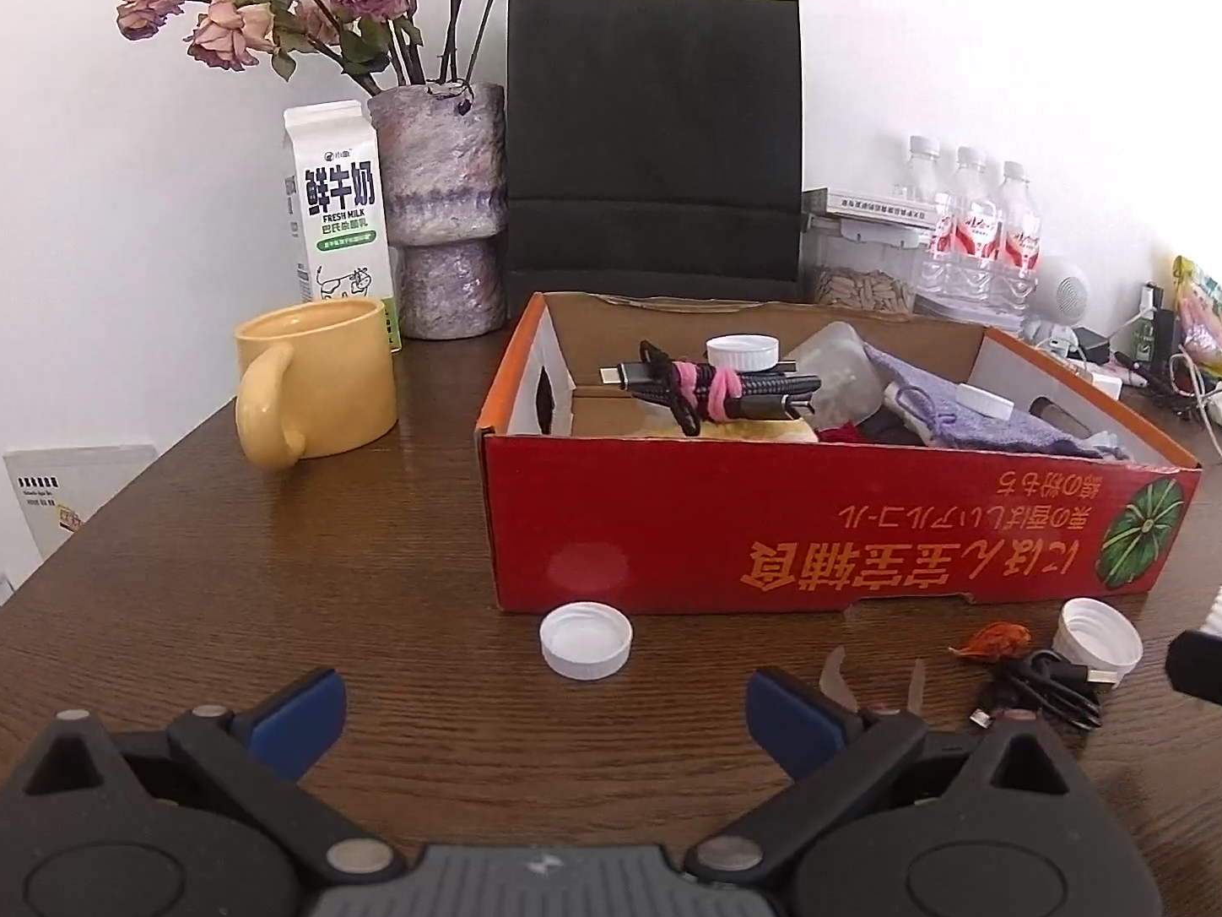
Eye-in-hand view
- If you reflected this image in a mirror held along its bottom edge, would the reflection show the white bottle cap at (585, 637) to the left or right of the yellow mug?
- Right
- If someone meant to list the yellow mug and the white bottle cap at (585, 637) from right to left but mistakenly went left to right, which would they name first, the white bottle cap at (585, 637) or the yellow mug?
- The yellow mug
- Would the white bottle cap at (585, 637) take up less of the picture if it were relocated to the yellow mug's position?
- Yes
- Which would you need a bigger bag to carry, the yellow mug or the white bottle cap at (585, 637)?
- The yellow mug
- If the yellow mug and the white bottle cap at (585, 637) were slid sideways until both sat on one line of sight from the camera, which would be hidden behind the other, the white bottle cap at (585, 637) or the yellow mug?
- The yellow mug
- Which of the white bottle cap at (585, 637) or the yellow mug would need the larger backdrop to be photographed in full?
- The yellow mug
